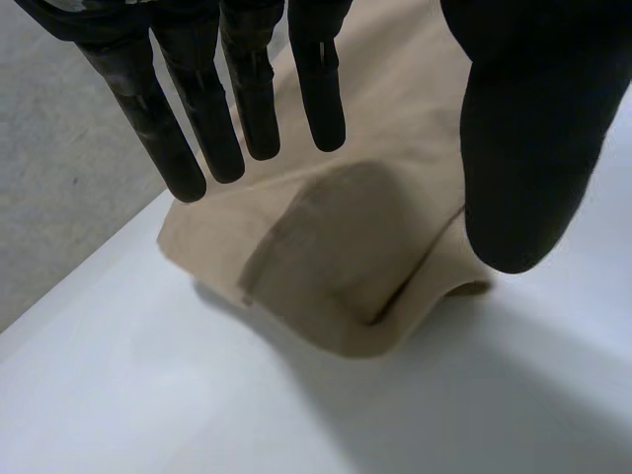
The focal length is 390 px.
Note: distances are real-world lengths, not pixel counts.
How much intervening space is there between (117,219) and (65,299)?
175mm

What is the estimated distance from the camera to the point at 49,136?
57.5 centimetres

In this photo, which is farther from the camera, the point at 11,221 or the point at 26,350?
the point at 11,221

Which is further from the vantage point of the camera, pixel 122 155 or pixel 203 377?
pixel 122 155

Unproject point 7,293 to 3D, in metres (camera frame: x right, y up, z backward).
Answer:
(-0.482, -0.083, -0.599)

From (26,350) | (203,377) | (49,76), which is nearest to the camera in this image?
(203,377)

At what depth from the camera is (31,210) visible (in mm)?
586

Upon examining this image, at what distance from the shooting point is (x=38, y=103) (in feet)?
1.83

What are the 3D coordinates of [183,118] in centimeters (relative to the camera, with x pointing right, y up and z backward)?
(-22.7, 20.6, -65.6)

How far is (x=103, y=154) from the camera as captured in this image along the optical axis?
0.61 meters

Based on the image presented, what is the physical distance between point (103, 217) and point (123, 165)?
93 mm

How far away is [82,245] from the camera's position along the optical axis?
631 millimetres

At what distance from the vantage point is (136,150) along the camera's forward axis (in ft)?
2.09

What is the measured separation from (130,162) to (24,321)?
28.5 cm

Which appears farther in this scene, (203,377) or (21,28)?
(21,28)

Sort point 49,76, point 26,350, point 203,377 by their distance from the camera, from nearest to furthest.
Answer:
point 203,377
point 26,350
point 49,76

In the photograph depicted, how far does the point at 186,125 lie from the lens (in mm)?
661

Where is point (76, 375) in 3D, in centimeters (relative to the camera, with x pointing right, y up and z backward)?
(-21.2, -11.9, -33.8)

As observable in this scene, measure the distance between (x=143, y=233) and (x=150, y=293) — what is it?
18.5 cm

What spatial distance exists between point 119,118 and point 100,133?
1.55 inches

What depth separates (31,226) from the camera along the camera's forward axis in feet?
1.94

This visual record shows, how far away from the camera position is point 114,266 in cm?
50.0

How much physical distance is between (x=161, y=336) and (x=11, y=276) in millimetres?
437
